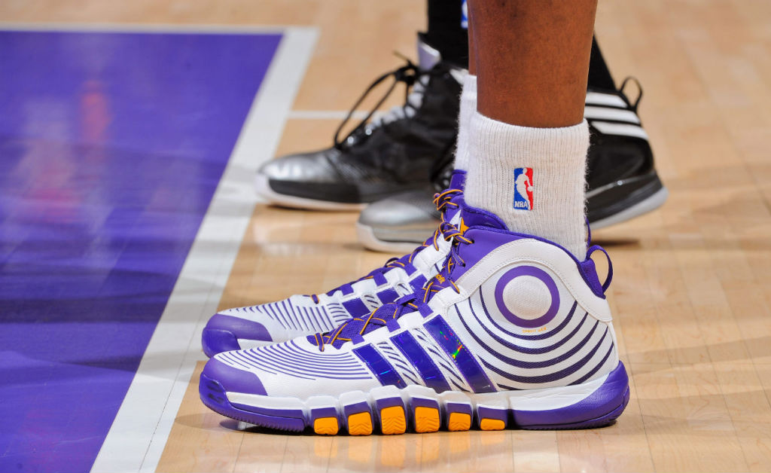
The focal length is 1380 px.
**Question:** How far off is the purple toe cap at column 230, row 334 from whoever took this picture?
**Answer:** 113.9 cm.

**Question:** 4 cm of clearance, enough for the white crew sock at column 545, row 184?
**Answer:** No.

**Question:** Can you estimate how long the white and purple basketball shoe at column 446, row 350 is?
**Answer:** 31.3 cm.

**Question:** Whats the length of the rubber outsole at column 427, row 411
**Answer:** 31.6 cm.

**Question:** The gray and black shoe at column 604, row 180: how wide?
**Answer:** 13.9 cm.

